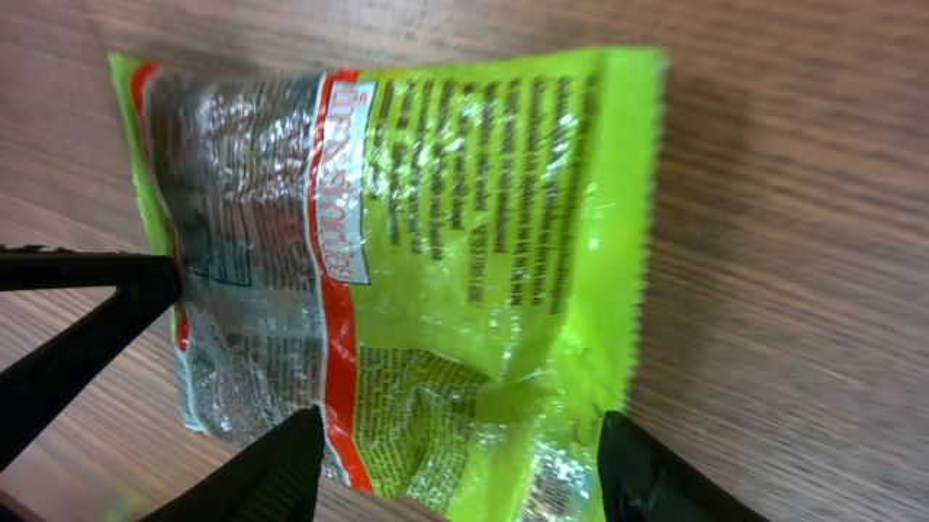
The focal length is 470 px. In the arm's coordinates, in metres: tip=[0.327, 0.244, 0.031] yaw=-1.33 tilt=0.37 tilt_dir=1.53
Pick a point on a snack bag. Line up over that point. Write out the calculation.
Snack bag: at (395, 210)
Where the gripper would land: (493, 371)
Gap right in the image ~ -0.024 m
Gap up in the image ~ 0.040 m
Image right, in the arm's axes = (cos(yaw), sin(yaw)) = (cos(-1.33), sin(-1.33)) = (0.238, -0.971)
Image up, in the arm's axes = (-sin(yaw), cos(yaw)) = (0.971, 0.238)
Move = gap right * image right + gap up * image up = -0.024 * (0.238, -0.971) + 0.040 * (0.971, 0.238) = (0.033, 0.033) m
New position = tip + move = (0.327, 0.244) + (0.033, 0.033) = (0.360, 0.277) m
Distance to move = sqrt(0.033**2 + 0.033**2) = 0.047 m
Lined up to begin with (within 0.02 m)? 0.047 >= 0.02, so no
